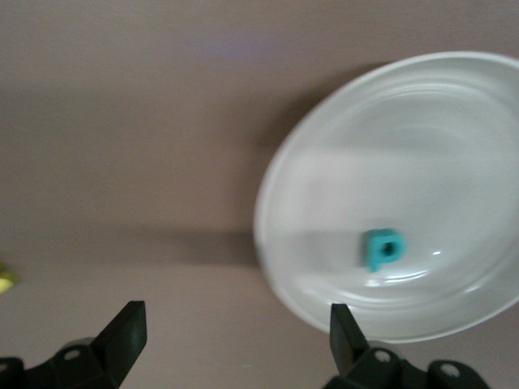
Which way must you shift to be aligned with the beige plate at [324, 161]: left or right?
My answer: right.
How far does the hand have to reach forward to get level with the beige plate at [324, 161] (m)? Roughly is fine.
0.04 meters more.
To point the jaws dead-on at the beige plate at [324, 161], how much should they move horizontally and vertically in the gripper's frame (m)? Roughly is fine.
It's 0.05 meters to the right and 0.08 meters up in the gripper's frame.
